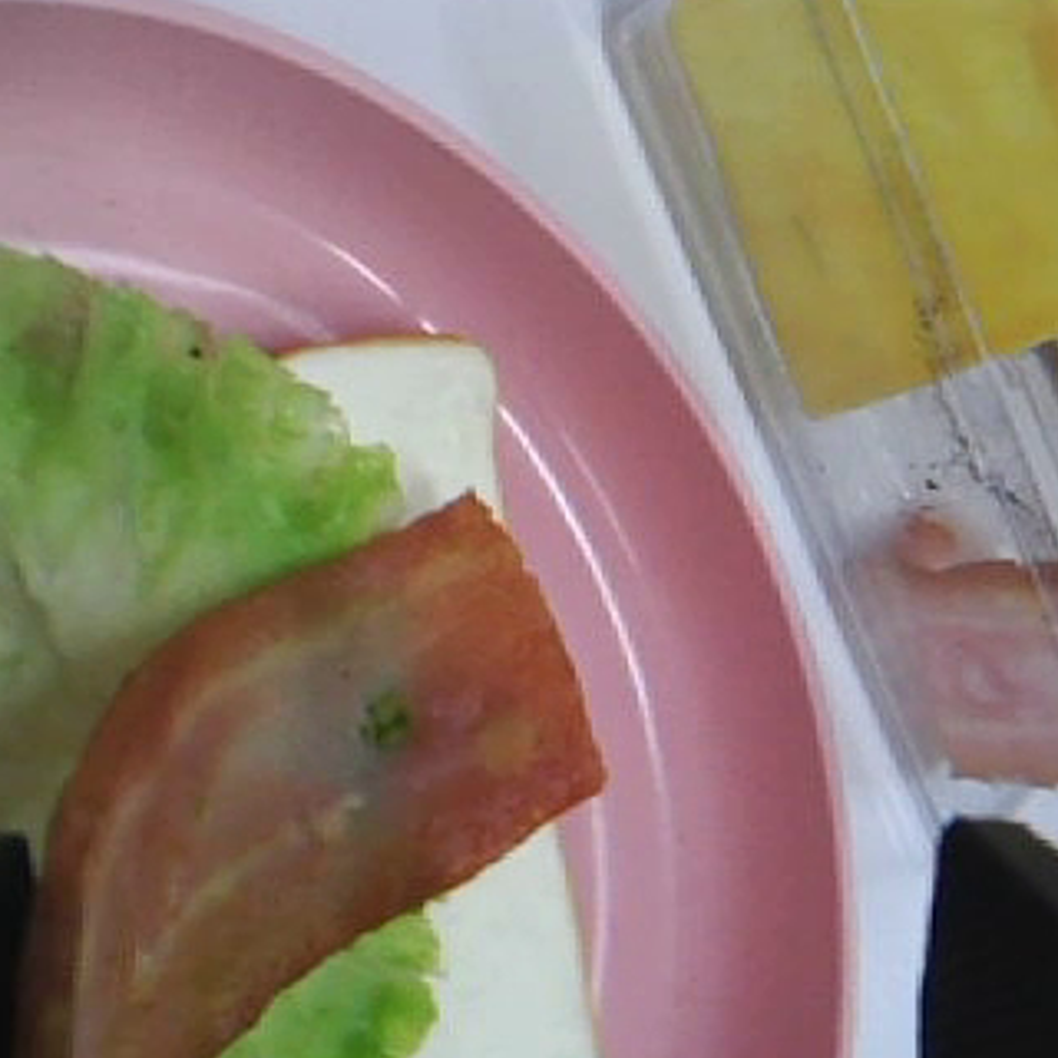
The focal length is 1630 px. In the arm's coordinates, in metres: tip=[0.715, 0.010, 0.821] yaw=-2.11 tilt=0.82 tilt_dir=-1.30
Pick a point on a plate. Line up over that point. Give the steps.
Plate: at (150, 140)
Going straight down, the gripper lands at: (73, 908)
Offset right in the picture ≈ 0.010 m
Offset up in the picture ≈ 0.096 m
Picture right, in the arm's axes = (cos(yaw), sin(yaw)) = (cos(-2.11), sin(-2.11)) = (-0.513, -0.858)
Picture up, in the arm's axes = (-sin(yaw), cos(yaw)) = (0.858, -0.513)
Move = offset right × picture right + offset up × picture up = 0.010 × (-0.513, -0.858) + 0.096 × (0.858, -0.513) = (0.077, -0.058) m
New position = tip + move = (0.715, 0.010) + (0.077, -0.058) = (0.792, -0.048) m
Length of the move = √(0.077² + (-0.058)²) = 0.096 m
Lined up to begin with (within 0.02 m)? 0.096 ≥ 0.02, so no
